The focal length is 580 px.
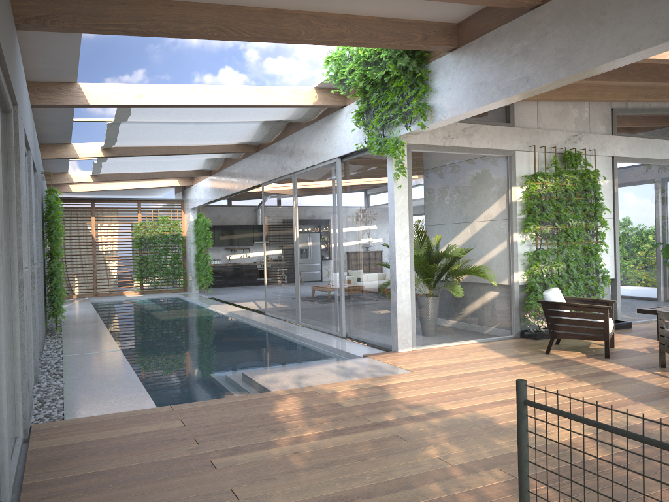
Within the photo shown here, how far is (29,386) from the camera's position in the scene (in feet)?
15.5

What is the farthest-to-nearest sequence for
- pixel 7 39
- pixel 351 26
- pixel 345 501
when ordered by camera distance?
pixel 351 26 > pixel 7 39 > pixel 345 501

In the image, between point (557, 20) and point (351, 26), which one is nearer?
point (557, 20)

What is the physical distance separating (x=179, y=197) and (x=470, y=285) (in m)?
13.7

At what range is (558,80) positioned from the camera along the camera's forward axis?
489 cm

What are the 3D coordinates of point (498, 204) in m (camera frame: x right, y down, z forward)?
(2.29, -0.64, 8.11)

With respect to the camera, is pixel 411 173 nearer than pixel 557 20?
No

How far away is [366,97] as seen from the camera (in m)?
7.67

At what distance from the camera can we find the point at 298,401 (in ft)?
16.8

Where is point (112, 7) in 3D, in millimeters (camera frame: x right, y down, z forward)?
(-1783, -1951, 4645)

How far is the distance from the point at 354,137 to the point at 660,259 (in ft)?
18.2

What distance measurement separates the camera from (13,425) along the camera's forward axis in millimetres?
4031

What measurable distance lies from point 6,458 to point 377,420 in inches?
98.9

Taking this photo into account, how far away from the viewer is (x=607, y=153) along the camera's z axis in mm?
8965

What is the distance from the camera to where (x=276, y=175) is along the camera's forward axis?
11.2 meters

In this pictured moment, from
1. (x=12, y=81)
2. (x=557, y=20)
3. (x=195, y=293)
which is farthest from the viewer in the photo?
(x=195, y=293)

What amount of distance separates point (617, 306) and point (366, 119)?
16.2ft

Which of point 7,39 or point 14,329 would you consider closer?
point 7,39

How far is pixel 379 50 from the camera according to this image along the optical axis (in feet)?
21.2

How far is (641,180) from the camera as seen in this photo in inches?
370

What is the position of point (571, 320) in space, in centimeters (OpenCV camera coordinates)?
(278, 81, 679)

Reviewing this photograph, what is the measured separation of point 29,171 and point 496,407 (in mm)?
5219

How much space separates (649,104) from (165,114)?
7.67m
